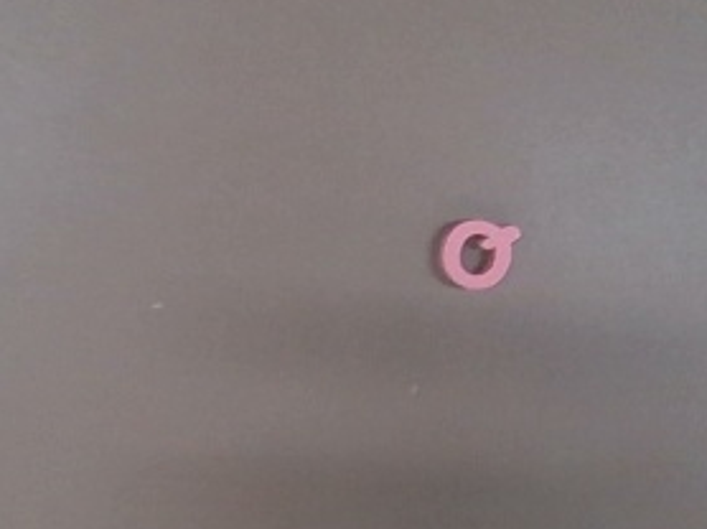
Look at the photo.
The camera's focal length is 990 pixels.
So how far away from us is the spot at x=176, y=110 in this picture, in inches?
17.4
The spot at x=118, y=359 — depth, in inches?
17.4
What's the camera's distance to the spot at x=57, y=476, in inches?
17.3
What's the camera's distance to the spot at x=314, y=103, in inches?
17.9
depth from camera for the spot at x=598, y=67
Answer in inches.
19.0
